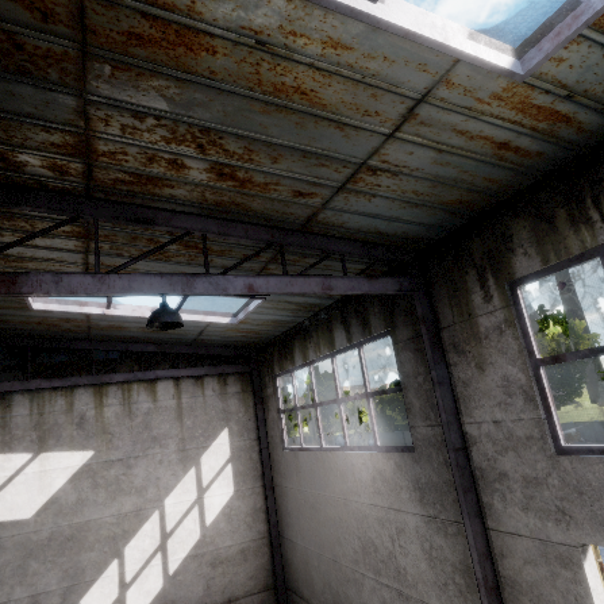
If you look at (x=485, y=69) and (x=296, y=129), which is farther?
(x=296, y=129)

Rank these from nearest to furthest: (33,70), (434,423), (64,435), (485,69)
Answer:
(33,70) < (485,69) < (434,423) < (64,435)

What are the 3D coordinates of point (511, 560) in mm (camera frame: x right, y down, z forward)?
(2633, 3267, 5598)

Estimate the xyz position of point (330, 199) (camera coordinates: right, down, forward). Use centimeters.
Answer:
(33, -126, 536)

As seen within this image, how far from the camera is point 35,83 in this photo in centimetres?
337

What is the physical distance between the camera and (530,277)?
17.7ft

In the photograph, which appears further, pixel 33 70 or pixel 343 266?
pixel 343 266

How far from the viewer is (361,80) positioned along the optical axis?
361 centimetres

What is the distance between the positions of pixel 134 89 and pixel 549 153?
4.20 metres

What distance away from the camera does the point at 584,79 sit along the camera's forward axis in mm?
3785

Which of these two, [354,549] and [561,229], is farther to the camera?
[354,549]

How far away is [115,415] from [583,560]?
10.5m

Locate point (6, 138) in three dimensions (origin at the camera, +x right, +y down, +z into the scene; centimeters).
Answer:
(-280, -154, 394)

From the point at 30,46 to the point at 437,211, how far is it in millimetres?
4703

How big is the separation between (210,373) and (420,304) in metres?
7.89

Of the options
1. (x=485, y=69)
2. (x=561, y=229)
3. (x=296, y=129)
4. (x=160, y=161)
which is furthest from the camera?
(x=561, y=229)

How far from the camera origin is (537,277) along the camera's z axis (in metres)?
5.32

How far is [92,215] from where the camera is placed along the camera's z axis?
489cm

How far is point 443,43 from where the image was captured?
3283 millimetres

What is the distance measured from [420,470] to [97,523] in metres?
8.36

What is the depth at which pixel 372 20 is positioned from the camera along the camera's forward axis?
3.06 m

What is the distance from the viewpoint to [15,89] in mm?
3419

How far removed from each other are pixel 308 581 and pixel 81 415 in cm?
715
